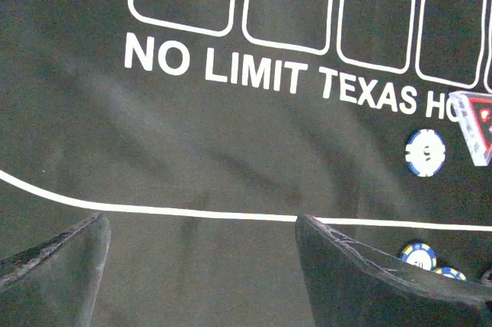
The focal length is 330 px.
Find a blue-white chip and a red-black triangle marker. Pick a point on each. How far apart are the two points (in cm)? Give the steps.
Blue-white chip: pixel (424, 146), depth ≈ 27.6 cm
Red-black triangle marker: pixel (483, 109), depth ≈ 28.2 cm
Gap across the image ≈ 6.4 cm
Depth gap = 28.2 - 27.6 = 0.6 cm
Distance = √(gap across the image² + depth gap²) = √(6.4² + 0.6²) = 6.4 cm
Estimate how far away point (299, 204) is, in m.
0.25
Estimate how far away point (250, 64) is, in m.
0.23
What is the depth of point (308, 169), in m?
0.25
